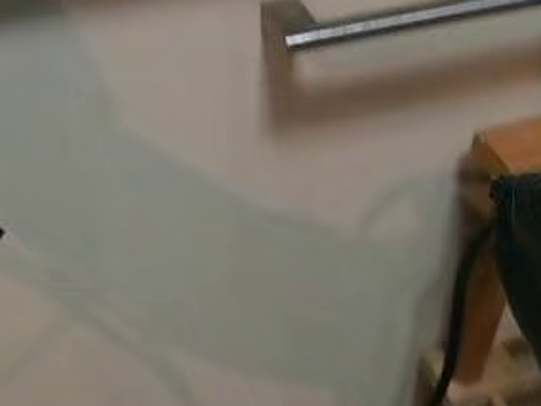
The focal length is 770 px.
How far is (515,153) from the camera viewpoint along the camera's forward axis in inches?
13.81

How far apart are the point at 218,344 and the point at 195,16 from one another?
19.4 centimetres

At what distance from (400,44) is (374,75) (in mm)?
17

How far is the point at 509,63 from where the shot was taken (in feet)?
1.135

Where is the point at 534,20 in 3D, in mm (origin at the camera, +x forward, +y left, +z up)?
(333, -110, 78)

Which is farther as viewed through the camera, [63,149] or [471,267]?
[471,267]

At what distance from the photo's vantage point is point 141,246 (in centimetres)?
35.4

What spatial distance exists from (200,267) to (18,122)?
121mm

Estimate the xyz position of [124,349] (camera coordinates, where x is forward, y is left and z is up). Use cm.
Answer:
(39.6, 7.5, -7.4)

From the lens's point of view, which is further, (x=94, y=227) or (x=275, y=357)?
(x=275, y=357)

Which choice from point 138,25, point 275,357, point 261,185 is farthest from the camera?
point 275,357

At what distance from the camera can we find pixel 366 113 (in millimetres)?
341

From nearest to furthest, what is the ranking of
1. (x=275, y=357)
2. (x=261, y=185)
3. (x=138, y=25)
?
(x=138, y=25) < (x=261, y=185) < (x=275, y=357)

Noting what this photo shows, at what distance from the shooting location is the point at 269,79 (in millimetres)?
313

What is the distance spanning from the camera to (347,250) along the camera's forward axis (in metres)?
0.396

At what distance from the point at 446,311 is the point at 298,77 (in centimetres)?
19.5

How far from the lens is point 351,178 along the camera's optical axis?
0.363 metres

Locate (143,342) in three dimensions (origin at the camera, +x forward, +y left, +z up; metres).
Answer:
(0.396, 0.065, -0.070)

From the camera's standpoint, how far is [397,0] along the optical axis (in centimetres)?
30.4

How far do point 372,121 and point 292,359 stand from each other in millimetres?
159

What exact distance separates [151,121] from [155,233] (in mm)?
63

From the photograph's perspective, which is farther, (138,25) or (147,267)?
(147,267)

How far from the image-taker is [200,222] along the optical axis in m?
0.354
